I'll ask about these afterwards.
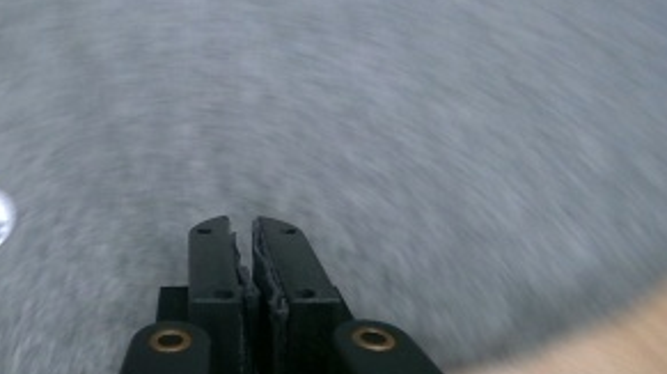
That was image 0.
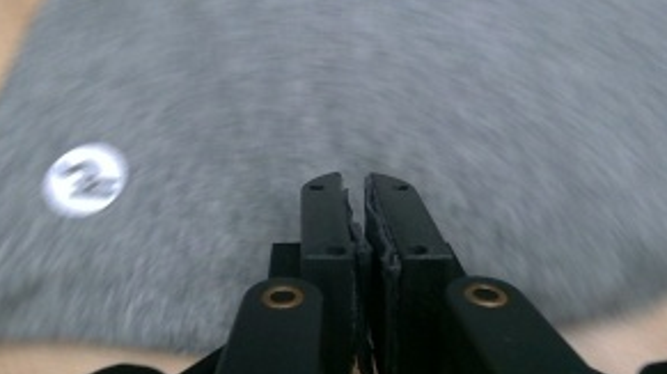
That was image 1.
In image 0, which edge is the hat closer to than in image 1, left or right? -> left
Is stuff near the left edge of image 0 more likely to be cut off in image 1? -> no
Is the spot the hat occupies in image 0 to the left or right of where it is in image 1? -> left
